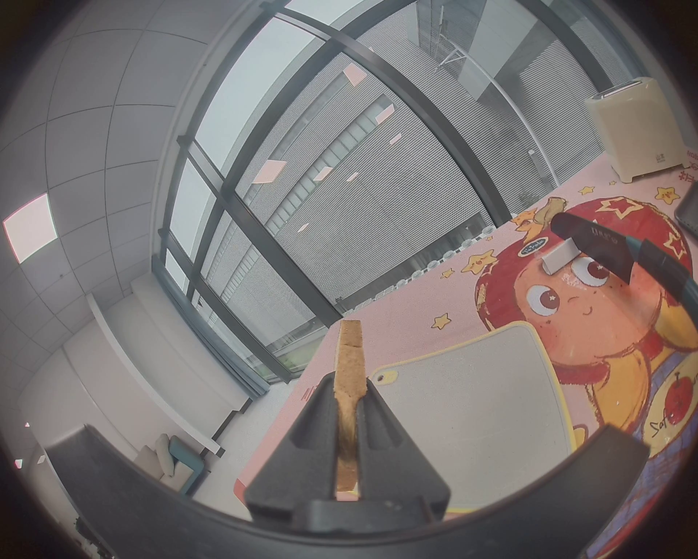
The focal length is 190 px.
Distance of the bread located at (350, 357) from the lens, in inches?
3.6 in
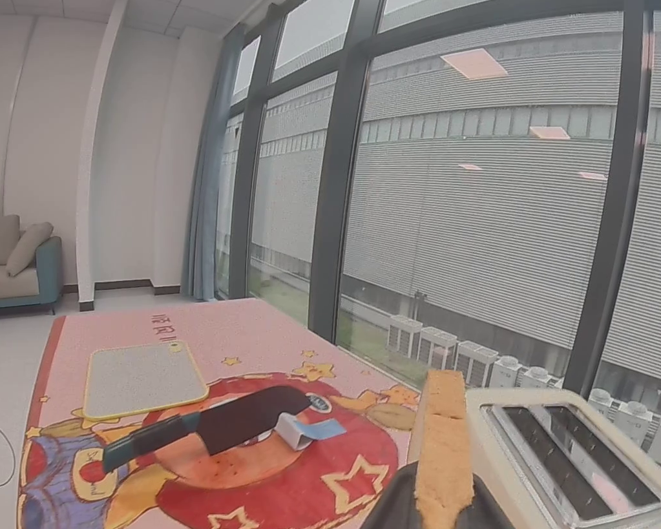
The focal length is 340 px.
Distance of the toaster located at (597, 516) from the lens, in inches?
4.5 in
